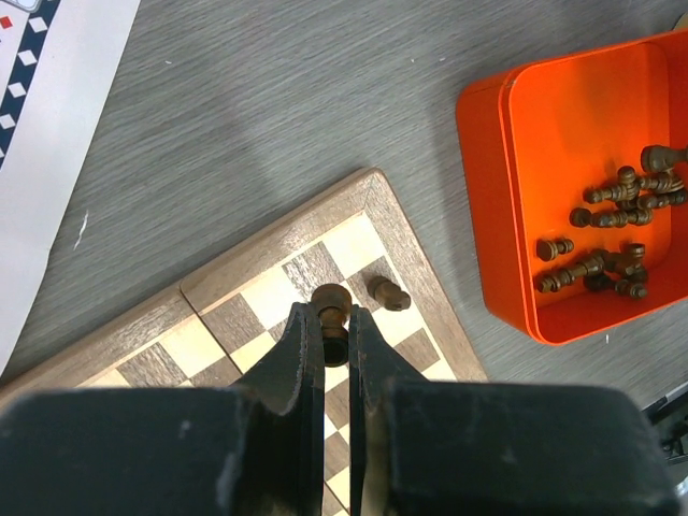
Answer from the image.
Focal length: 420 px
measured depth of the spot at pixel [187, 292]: 251 mm
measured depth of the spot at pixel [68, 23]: 227 mm
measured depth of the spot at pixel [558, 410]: 33 mm
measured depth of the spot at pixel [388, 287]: 258 mm
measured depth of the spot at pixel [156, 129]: 251 mm
